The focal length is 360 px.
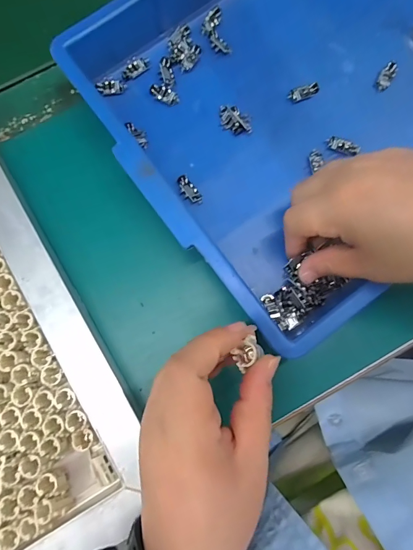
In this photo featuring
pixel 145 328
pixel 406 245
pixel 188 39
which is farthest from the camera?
pixel 188 39

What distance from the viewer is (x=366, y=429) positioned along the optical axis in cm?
29.3

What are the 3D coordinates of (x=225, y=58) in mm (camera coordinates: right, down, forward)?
(17, -185, 310)

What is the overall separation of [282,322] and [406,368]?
25.5 centimetres

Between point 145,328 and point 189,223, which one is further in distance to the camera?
point 145,328

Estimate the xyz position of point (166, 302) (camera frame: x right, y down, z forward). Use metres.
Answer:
(-0.032, 0.021, 0.284)

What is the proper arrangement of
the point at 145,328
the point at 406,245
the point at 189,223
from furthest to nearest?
the point at 145,328 → the point at 189,223 → the point at 406,245

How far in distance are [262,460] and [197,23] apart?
0.338 m

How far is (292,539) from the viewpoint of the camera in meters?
0.211

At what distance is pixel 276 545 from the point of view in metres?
0.213

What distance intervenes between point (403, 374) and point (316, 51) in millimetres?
353

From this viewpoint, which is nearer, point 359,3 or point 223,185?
point 223,185

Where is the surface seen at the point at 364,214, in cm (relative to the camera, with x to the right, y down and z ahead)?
(8.6, -3.3, 19.7)

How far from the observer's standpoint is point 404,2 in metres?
0.322

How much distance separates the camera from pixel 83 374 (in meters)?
0.255

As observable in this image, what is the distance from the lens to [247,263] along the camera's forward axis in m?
0.281

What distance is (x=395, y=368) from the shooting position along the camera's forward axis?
1.396 feet

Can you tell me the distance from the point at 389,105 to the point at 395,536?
0.299 metres

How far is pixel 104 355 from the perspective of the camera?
0.258 m

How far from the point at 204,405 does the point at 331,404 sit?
19.6 centimetres

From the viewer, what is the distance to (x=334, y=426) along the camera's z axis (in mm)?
302

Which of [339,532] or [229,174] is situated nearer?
[339,532]

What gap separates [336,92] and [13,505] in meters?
0.388
